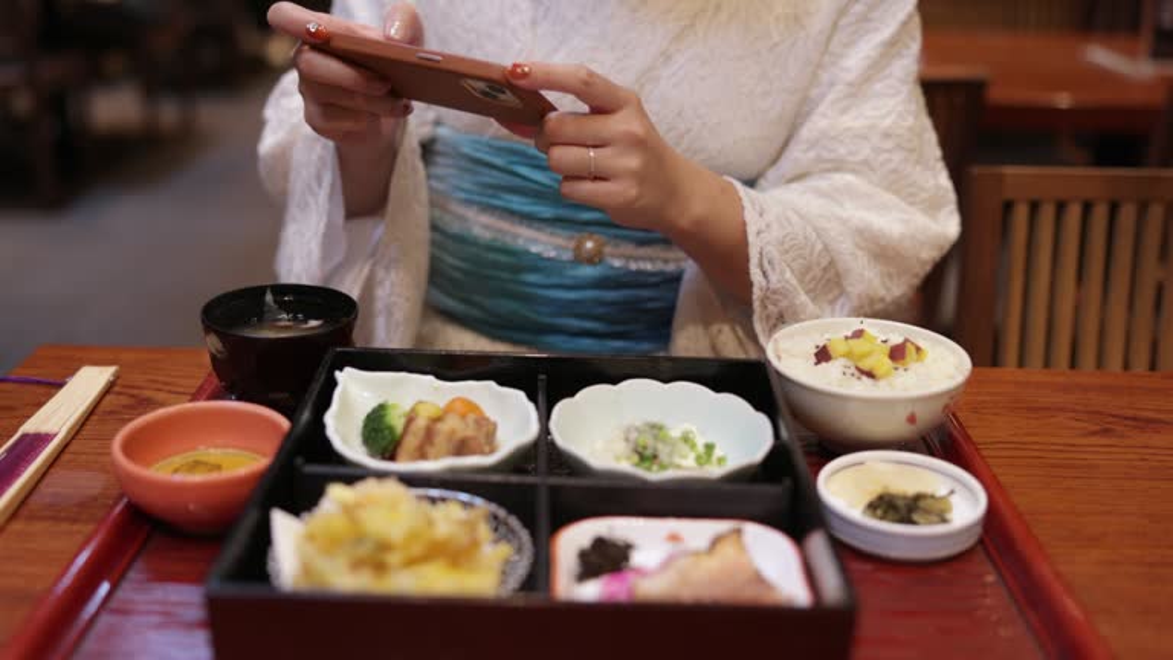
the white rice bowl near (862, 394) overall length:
10.8 cm
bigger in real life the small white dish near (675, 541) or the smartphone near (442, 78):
the smartphone
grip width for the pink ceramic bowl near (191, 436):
9.3 cm
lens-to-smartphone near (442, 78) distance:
98.5 cm
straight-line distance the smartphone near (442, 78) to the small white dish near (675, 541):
31.4 cm
